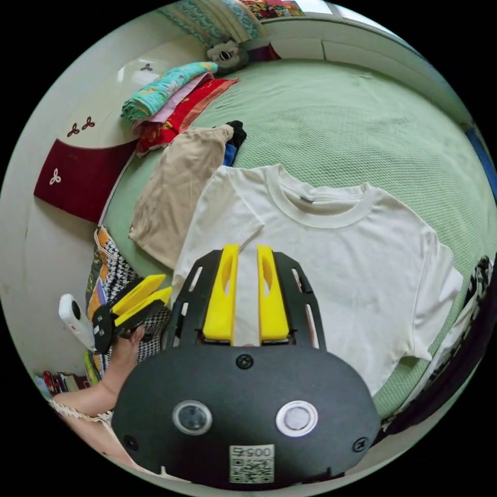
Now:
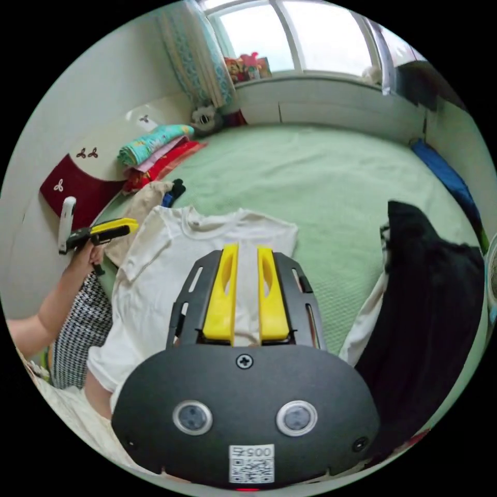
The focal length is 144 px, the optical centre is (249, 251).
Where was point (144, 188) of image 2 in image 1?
[175, 142]
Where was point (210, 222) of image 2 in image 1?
[330, 200]
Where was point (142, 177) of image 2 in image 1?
[161, 129]
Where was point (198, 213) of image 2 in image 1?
[296, 179]
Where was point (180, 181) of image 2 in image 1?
[239, 123]
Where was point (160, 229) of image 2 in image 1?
[231, 205]
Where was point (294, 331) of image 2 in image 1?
on the gripper
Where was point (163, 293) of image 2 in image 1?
hidden
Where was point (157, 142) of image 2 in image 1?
[173, 84]
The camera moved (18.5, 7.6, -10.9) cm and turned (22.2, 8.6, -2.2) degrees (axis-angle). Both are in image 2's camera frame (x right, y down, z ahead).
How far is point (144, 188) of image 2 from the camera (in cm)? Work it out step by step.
Match in image 1: (175, 142)
Lens distortion: too large to triangulate
Depth ≈ 43.2 cm
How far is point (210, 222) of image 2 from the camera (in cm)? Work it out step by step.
Match in image 1: (330, 200)
Lens distortion: too large to triangulate
Depth ≈ 33.1 cm
